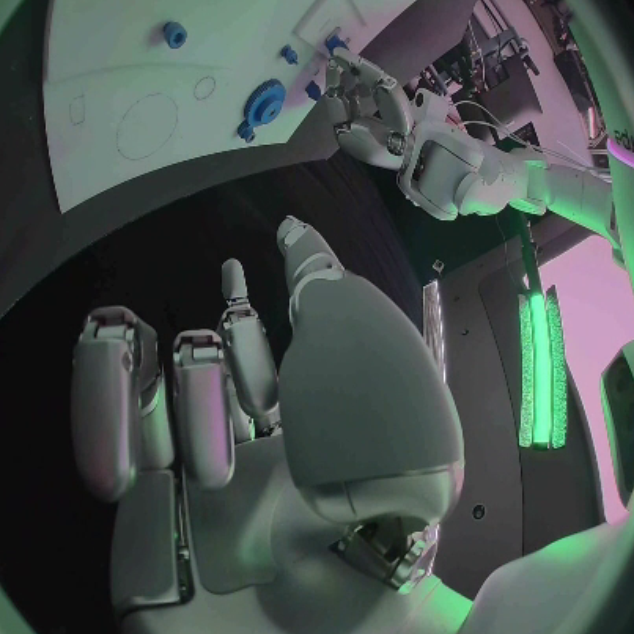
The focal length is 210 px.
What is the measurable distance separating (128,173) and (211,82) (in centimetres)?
11.1

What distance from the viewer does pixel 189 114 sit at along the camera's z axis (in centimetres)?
14.6

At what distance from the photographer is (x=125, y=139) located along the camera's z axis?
10.5 cm

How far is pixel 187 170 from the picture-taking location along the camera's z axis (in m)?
0.224

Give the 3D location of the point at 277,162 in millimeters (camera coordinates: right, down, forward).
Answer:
(-87, -294, 445)

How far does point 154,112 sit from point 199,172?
144 millimetres

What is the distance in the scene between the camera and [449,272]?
2476 mm

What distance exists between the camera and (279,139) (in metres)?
0.344

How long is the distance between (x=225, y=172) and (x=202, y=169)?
71 millimetres

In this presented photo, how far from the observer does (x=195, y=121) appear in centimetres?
16.1

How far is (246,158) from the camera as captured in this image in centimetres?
32.3

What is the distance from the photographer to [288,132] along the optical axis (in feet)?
1.141

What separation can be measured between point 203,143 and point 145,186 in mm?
83

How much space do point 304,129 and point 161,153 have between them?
1.080 ft

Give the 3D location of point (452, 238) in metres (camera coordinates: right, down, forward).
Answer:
(1.688, -0.754, 2.277)

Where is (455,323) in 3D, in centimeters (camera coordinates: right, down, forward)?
(144.9, 5.8, 197.1)

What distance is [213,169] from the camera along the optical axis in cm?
27.2
